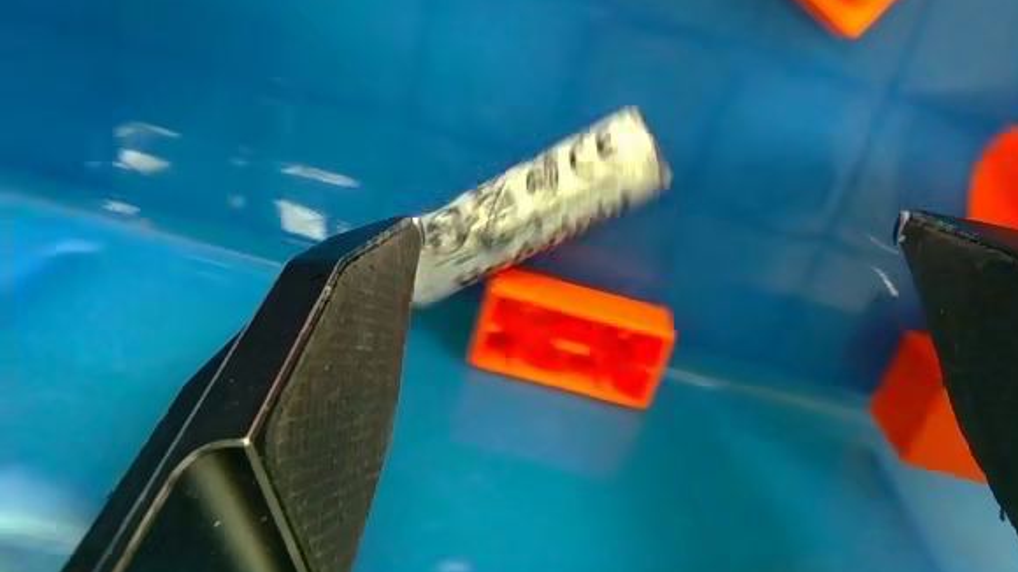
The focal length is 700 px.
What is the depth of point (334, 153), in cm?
12.1
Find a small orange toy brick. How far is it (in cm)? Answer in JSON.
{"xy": [571, 339], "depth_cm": 12.4}
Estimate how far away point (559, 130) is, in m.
0.120
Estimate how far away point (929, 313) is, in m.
0.092
